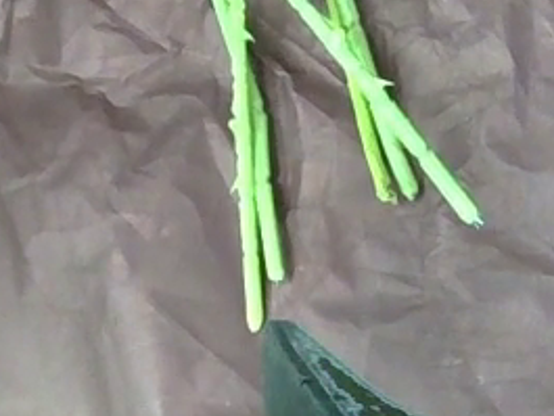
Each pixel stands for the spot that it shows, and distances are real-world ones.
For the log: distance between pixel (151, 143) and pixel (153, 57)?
2.8 cm
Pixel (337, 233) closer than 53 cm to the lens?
Yep
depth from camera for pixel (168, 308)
28.7 cm
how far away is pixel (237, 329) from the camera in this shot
28.0 cm
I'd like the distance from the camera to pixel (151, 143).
29.1 cm
